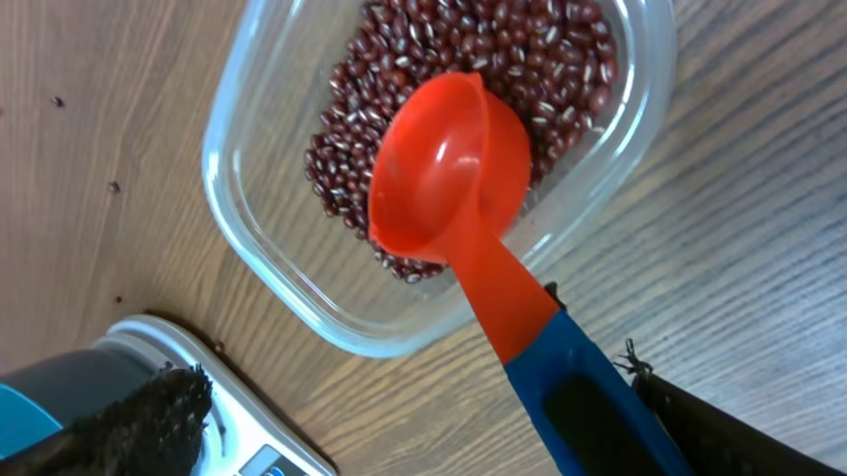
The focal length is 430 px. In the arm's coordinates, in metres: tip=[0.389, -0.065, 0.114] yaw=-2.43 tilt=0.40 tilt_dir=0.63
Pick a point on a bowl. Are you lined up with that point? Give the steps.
Bowl: at (380, 316)
Where the gripper would land: (525, 218)
Offset right in the image ≈ -0.078 m
Offset up in the image ≈ -0.075 m
Image right, in the arm's axes = (cos(yaw), sin(yaw)) = (cos(-2.43), sin(-2.43)) = (-0.757, -0.653)
Image up, in the arm's axes = (-sin(yaw), cos(yaw)) = (0.653, -0.757)
Move = offset right × image right + offset up × image up = -0.078 × (-0.757, -0.653) + (-0.075) × (0.653, -0.757) = (0.010, 0.108) m
Target = tip + move = (0.389, -0.065) + (0.010, 0.108) = (0.399, 0.043) m
Distance to move = √(0.010² + 0.108²) = 0.108 m
Lined up (within 0.02 m)? 0.108 ≥ 0.02, so no
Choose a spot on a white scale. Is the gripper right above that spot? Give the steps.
White scale: at (254, 447)
Where the gripper would land: (525, 218)
Offset right in the image ≈ -0.180 m
Offset up in the image ≈ -0.208 m
Image right, in the arm's axes = (cos(yaw), sin(yaw)) = (cos(-2.43), sin(-2.43)) = (-0.757, -0.653)
Image up, in the arm's axes = (-sin(yaw), cos(yaw)) = (0.653, -0.757)
Move = offset right × image right + offset up × image up = -0.180 × (-0.757, -0.653) + (-0.208) × (0.653, -0.757) = (0.000, 0.275) m
Target = tip + move = (0.389, -0.065) + (0.000, 0.275) = (0.389, 0.210) m
Distance to move = √(0.000² + 0.275²) = 0.275 m
Lined up (within 0.02 m)? 0.275 ≥ 0.02, so no
